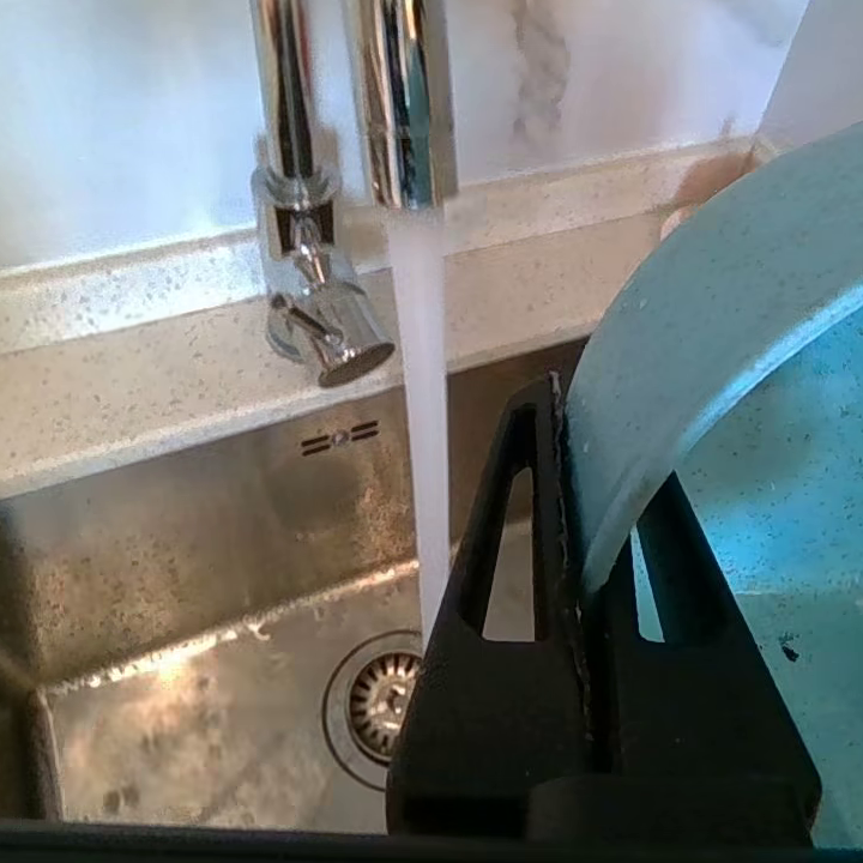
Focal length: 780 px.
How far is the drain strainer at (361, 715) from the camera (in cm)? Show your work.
Actual span ~ 9.7 cm
Edges: (345, 770), (386, 634)
Apparent span = sqrt((386 - 345)**2 + (770 - 634)**2) = 142 px
Depth = focal length * actual span / apparent span = 780 * 9.7 / 142 = 53.3 cm
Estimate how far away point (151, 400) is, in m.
0.43
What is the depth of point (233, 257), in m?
0.47
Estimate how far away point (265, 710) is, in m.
0.54
